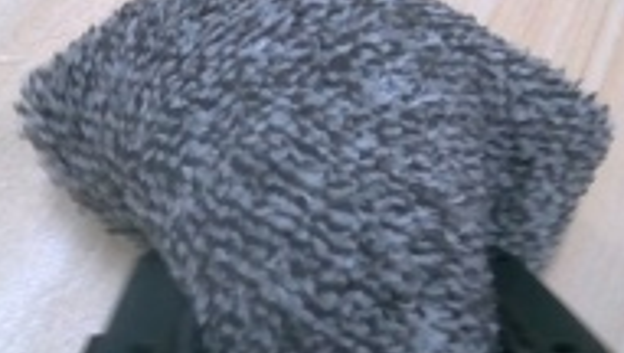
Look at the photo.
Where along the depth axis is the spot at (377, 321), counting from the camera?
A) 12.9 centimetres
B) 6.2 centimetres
B) 6.2 centimetres
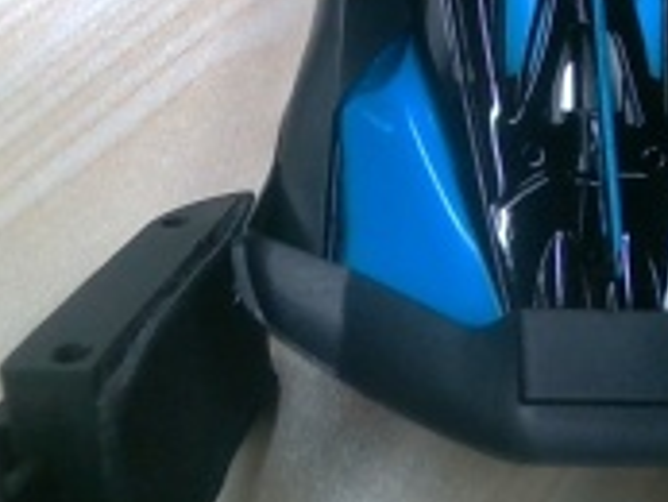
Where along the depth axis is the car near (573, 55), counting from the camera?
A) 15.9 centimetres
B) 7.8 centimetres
B) 7.8 centimetres
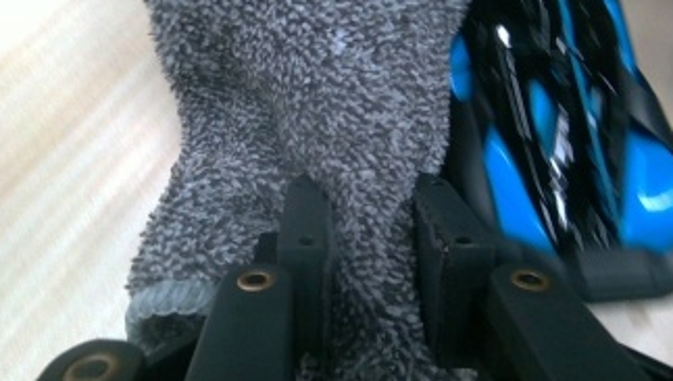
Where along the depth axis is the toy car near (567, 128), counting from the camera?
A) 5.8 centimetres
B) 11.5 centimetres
B) 11.5 centimetres
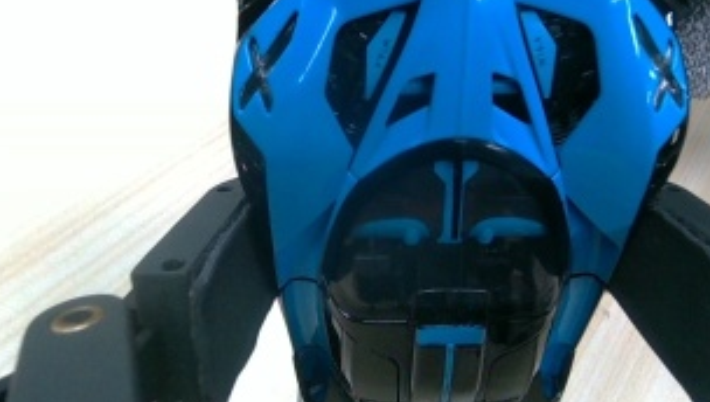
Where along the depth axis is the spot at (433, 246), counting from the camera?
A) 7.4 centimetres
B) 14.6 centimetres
A) 7.4 centimetres
